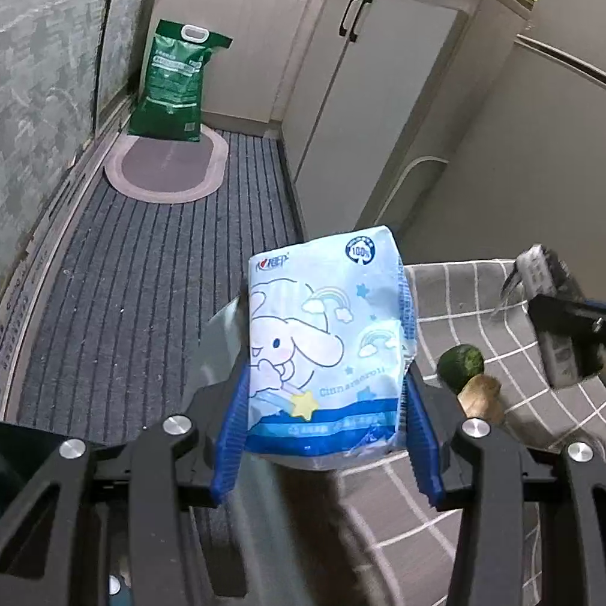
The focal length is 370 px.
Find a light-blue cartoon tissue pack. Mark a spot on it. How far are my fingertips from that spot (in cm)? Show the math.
Where the fingertips would meet: at (323, 358), depth ≈ 13.1 cm
Light-blue cartoon tissue pack: at (332, 329), depth ≈ 11.0 cm
Forward = object depth - fingertip depth = 11.0 - 13.1 = -2.1 cm
Right of the fingertips ≈ 0.3 cm
Down from the fingertips ≈ -1.5 cm
Total distance = √(forward² + right² + down²) = √((-2.1)² + 0.3² + (-1.5)²) = 2.6 cm
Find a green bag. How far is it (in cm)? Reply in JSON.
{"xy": [169, 110], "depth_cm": 109.8}
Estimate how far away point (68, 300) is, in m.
0.61
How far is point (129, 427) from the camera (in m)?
0.50
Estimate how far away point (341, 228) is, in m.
0.73
